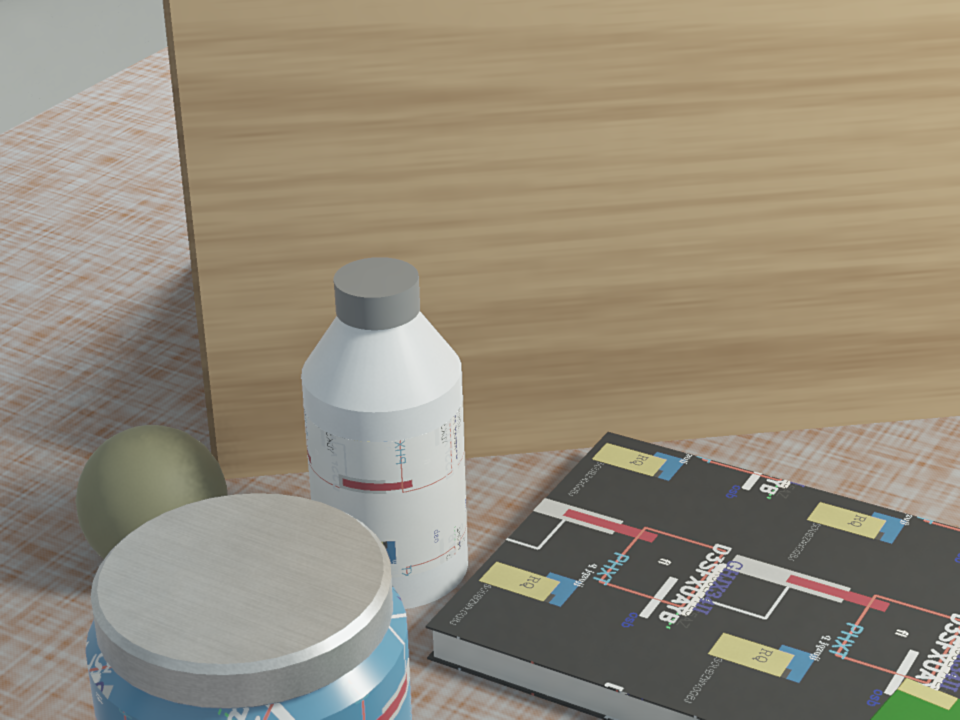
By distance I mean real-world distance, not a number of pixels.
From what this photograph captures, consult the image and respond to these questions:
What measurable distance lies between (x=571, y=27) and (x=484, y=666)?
0.23 meters

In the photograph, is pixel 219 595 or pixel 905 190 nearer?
pixel 219 595

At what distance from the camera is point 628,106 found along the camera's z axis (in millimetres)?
784

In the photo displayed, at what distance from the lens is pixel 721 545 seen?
0.77m

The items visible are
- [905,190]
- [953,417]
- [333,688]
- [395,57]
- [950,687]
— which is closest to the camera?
[333,688]

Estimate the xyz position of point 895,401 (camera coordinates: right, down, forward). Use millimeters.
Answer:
(173, 17, 867)

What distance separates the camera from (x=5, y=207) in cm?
107.0

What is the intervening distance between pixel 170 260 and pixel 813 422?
334 millimetres

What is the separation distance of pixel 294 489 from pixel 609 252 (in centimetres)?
15.9

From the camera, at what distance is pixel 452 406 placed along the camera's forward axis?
742 millimetres

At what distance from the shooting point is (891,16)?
2.555 ft

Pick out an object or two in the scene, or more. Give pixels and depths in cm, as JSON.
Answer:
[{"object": "bottle", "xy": [390, 426], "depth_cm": 72.8}, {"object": "ball", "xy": [142, 482], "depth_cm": 75.7}]

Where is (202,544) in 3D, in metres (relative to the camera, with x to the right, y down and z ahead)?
(-0.078, 0.052, 0.585)

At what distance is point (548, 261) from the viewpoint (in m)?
0.81

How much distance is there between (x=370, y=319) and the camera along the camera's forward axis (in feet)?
2.37

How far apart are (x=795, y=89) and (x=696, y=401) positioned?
0.460ft

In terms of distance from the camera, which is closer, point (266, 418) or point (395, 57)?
point (395, 57)

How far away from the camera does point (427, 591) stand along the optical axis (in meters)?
0.77
